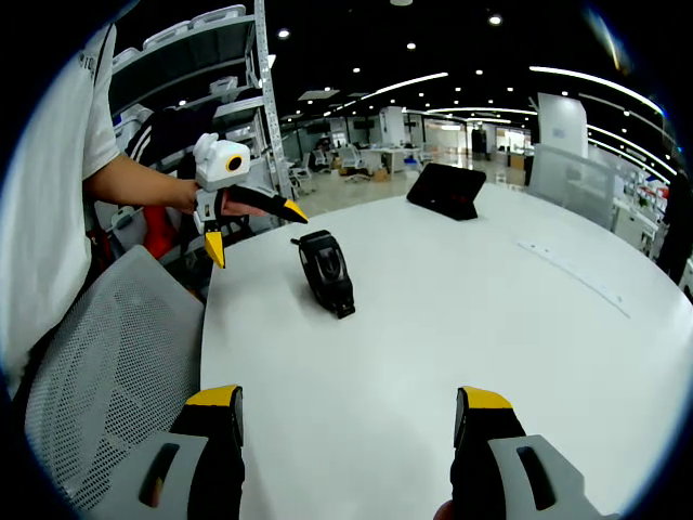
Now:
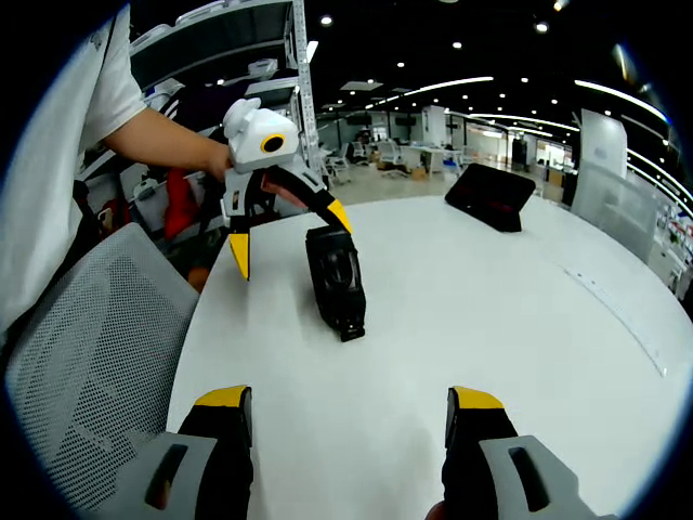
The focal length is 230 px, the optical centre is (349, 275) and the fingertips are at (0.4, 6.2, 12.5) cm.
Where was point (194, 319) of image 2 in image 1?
[205, 325]
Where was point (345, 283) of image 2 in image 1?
[336, 273]
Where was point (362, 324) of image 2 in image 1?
[353, 302]
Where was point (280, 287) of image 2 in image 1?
[278, 287]
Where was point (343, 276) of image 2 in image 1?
[334, 268]
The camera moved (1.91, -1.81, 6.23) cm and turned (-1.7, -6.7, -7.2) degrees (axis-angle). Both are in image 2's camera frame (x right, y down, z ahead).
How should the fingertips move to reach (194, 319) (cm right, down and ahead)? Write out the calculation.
In image 1: (205, 325)
Lens distortion: too large to triangulate
Depth: about 25.0 cm
Right of the camera: about -20.4 cm
Down from the camera: about 5.8 cm
From the fingertips = (right, down, depth) - fingertips = (-20.4, 5.8, 25.0) - (0.4, 6.2, 12.5) = (-20.8, -0.4, 12.5) cm
Is that point where the fingertips would close? no
